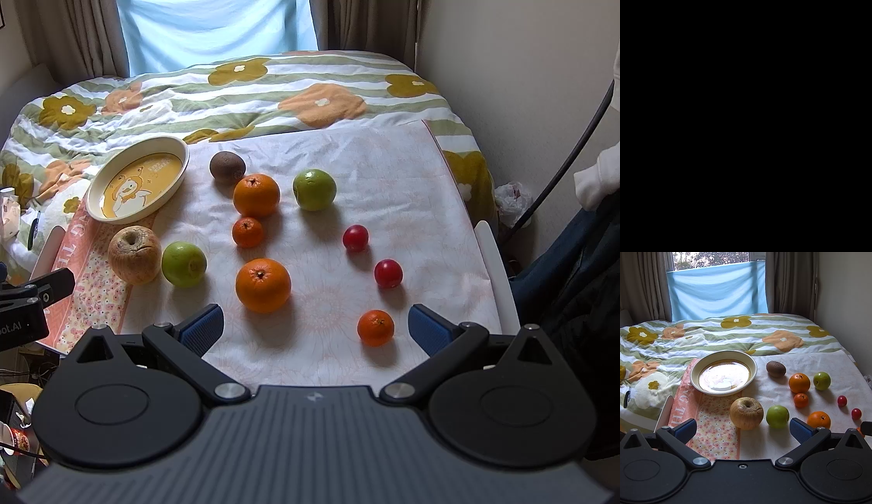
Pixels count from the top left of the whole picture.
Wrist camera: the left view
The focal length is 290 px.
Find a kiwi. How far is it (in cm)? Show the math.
Position in the image: (227, 166)
Opposite edges: (214, 180), (239, 155)
Size in pixels = sqrt((239 - 214)^2 + (180 - 155)^2) = 35 px
Actual size: about 5.0 cm
Distance from the camera = focal length * actual size / size in pixels = 290 * 5.0 / 35 = 41.4 cm
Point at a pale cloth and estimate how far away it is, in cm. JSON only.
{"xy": [387, 162], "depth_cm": 43.7}
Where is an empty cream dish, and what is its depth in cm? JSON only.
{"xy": [182, 149], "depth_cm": 42.9}
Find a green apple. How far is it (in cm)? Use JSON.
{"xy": [184, 263], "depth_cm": 29.1}
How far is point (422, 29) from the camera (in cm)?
110.5
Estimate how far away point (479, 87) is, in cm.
85.2
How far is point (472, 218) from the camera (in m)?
0.68
